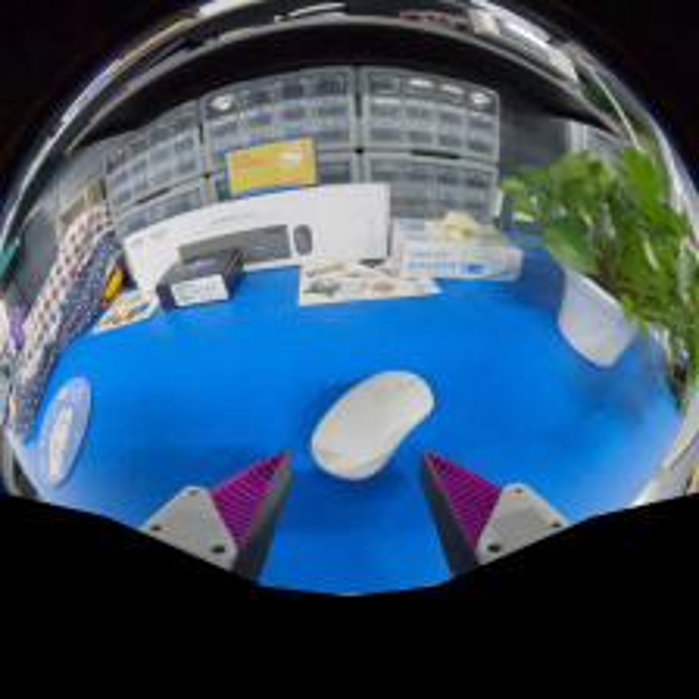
Question: How far should the jaws open to grab the white mouse in centimetres?
Answer: 5.8 cm

